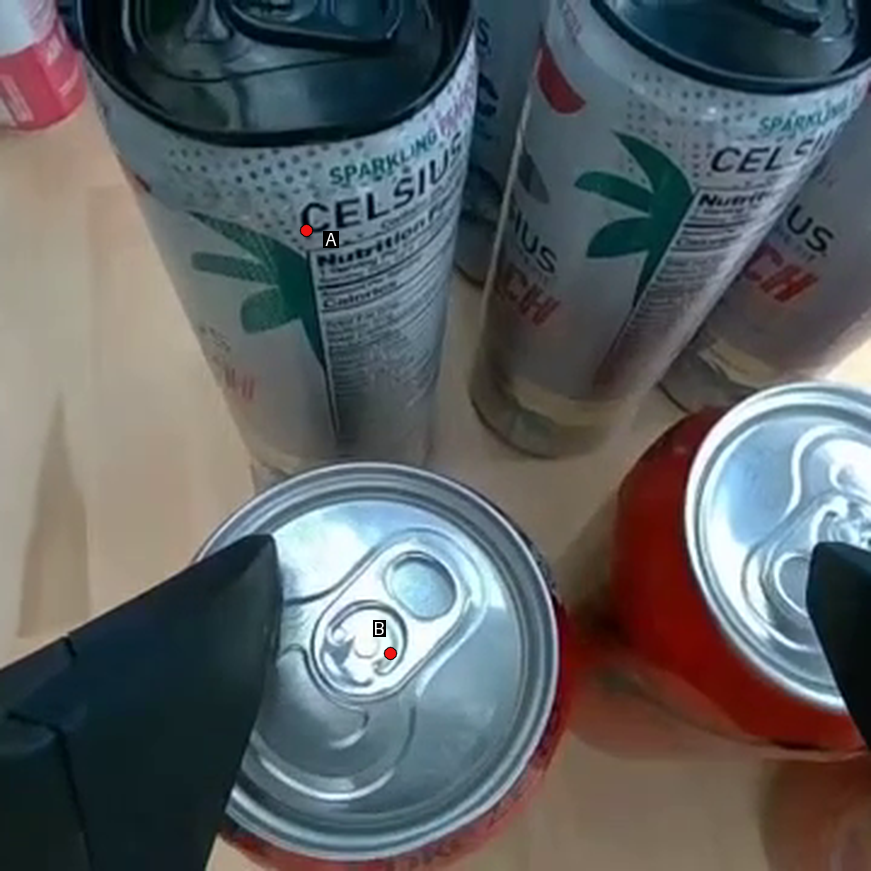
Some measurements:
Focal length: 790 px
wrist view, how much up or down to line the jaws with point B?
1.3 centimetres down
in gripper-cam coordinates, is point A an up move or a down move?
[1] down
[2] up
2
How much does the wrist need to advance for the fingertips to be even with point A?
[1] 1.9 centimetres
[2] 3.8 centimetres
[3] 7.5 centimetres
1
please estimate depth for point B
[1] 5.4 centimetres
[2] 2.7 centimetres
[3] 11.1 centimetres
3
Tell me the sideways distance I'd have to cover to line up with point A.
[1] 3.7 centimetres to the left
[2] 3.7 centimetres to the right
1
